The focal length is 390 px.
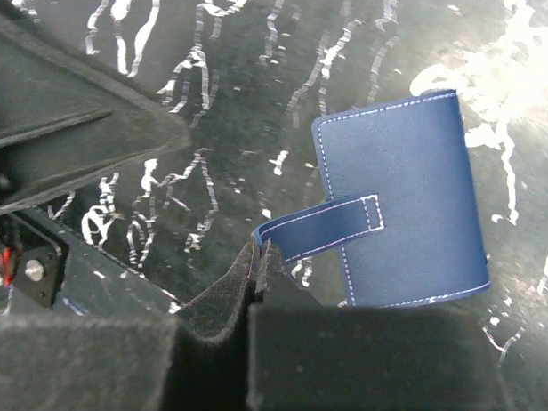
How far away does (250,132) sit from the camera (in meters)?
0.25

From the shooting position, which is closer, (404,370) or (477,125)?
(404,370)

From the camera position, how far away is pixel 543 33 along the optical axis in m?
0.18

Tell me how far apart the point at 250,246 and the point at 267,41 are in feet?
0.49

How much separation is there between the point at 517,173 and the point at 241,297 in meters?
0.17

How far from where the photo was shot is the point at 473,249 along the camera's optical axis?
7.47 inches

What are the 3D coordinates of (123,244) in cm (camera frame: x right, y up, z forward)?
(-12.0, -3.1, 30.9)

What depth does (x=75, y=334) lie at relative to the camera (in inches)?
1.27

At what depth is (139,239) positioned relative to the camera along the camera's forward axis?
301mm

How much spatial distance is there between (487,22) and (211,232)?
0.20 meters

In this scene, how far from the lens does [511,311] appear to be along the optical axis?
0.20 metres

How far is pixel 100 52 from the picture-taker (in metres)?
0.29

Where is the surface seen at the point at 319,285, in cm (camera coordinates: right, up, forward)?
(3.0, -5.1, 24.7)

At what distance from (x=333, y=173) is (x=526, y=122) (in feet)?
0.33

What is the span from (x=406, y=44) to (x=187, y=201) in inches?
6.80

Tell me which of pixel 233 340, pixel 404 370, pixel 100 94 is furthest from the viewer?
pixel 100 94

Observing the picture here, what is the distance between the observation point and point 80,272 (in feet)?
1.11

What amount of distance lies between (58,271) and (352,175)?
0.929 ft

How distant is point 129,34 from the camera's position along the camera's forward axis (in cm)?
27.3

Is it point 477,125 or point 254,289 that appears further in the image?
point 477,125

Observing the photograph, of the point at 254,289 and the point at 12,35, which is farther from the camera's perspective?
the point at 12,35

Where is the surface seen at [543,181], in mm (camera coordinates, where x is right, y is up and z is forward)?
(135, 12, 189)

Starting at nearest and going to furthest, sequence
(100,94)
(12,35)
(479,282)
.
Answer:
1. (12,35)
2. (100,94)
3. (479,282)
